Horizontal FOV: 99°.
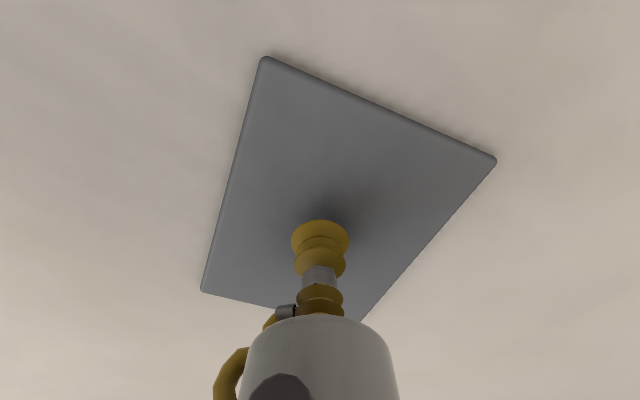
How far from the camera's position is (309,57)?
99mm

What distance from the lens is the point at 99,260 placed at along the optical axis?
15.7 centimetres

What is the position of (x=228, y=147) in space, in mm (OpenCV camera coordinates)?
(-39, -23, 118)

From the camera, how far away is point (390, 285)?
0.531ft

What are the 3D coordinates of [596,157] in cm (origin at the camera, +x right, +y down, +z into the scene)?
(12.3, -1.9, 12.2)

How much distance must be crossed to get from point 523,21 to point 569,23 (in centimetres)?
1.6

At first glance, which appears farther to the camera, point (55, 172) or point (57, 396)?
point (57, 396)

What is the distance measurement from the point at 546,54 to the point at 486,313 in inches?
6.35

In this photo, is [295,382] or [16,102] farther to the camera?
[16,102]

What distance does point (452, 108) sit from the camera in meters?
0.110

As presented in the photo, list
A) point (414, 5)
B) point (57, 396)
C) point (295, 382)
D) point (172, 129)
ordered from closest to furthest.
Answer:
1. point (295, 382)
2. point (414, 5)
3. point (172, 129)
4. point (57, 396)

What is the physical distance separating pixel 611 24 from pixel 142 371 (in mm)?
351

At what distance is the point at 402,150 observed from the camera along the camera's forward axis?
0.113 meters

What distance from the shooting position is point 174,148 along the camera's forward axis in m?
0.118

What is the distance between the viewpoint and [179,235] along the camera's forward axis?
0.481 feet

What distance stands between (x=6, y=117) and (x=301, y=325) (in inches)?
5.66

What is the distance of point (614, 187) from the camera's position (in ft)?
0.431

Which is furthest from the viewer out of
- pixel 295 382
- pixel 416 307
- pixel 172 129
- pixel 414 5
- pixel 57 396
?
pixel 57 396

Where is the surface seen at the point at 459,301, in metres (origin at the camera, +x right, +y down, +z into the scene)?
(0.092, 0.067, 0.181)

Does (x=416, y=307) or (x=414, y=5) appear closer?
(x=414, y=5)

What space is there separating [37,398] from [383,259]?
358mm

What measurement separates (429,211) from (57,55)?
0.524ft

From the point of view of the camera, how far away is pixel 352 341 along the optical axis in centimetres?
6.3
